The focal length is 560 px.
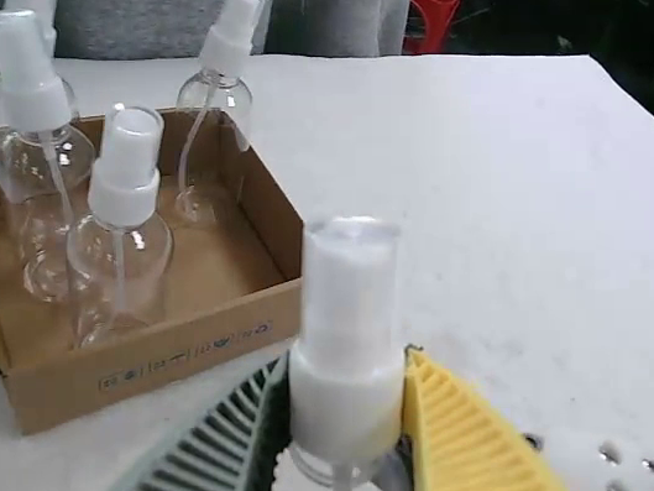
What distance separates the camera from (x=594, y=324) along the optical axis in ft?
1.215

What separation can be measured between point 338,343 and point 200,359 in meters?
0.183

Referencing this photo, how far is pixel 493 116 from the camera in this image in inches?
19.37

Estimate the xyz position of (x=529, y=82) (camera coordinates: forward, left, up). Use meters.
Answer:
(0.542, -0.197, 0.158)

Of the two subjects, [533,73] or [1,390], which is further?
[533,73]

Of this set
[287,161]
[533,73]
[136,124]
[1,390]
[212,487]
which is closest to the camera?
[212,487]

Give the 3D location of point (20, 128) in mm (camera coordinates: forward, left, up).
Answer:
(211, 113, 43)

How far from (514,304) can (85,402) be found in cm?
25.8

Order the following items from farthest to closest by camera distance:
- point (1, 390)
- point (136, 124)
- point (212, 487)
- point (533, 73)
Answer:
point (533, 73)
point (1, 390)
point (136, 124)
point (212, 487)

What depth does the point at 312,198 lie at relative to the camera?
15.11 inches

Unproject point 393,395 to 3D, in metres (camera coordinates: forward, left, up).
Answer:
(0.107, -0.013, -0.029)

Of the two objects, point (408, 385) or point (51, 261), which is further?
point (51, 261)

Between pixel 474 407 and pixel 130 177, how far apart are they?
0.139m

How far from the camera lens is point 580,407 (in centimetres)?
32.3

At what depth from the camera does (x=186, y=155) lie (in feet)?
1.088

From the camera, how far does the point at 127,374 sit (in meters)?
0.248

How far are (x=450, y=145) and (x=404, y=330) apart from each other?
18.8cm

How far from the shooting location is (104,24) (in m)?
0.418

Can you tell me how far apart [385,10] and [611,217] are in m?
0.280

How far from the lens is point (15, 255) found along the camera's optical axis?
0.287 metres

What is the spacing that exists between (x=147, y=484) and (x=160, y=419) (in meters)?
0.189

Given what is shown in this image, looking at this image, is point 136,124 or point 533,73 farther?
point 533,73

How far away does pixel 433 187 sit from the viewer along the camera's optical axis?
0.419 m
